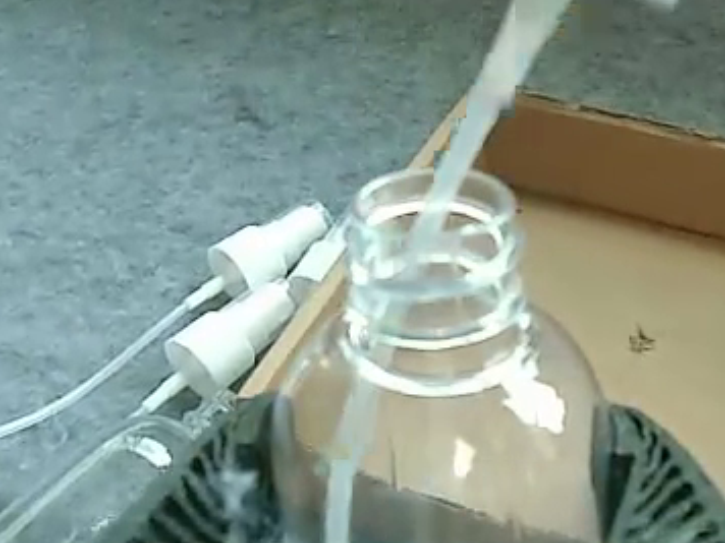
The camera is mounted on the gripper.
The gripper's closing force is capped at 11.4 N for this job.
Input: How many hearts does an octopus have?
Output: An octopus has three hearts.
Input: Give me the depth of the upright bottle located at column 438, row 434. (Unit: m) Just the number.
Output: 0.10
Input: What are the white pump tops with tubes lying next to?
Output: The cardboard box
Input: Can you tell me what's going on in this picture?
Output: A clear, open bottle is held between dark ridged gripper fingers with a translucent tube going into its neck, while white pump tops and a cardboard box sit nearby on a grey surface.
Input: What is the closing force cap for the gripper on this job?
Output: The gripper's closing force is capped at 11.4 N.
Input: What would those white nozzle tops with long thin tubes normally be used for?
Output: They are normally fitted onto bottles to pump or spray out the liquid inside.
Input: depth of the surface at column 528, row 214
(Unit: m) Just the number.
Output: 0.33
